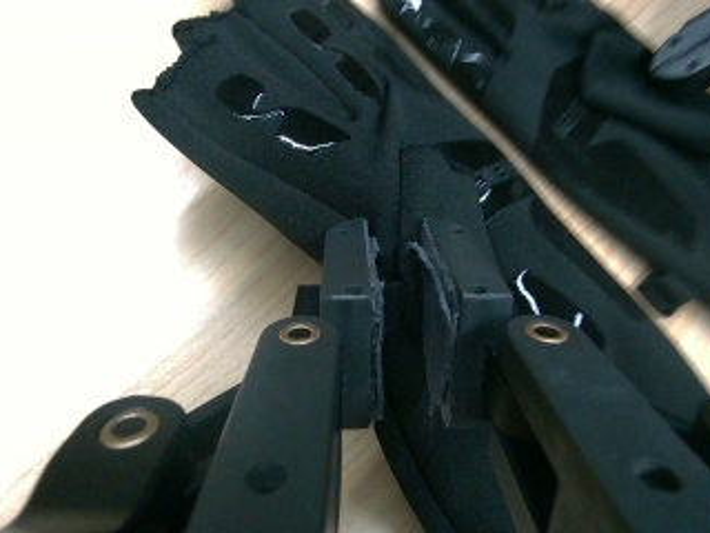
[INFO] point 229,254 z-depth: 0.138 metres
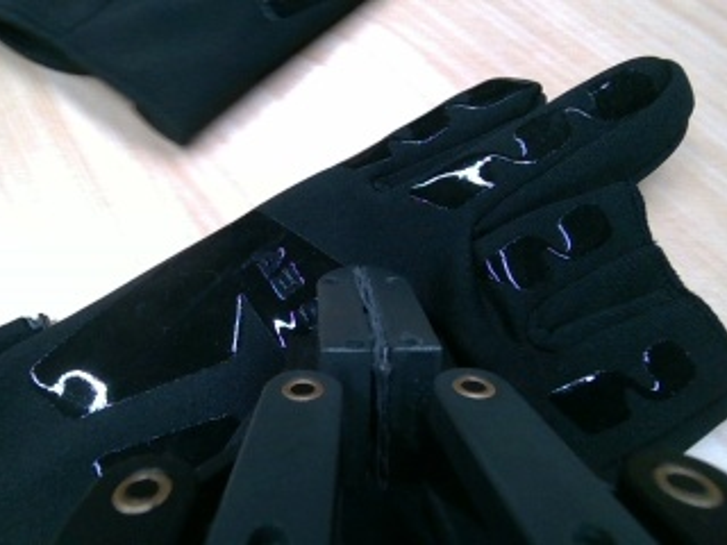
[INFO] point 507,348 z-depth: 0.099 metres
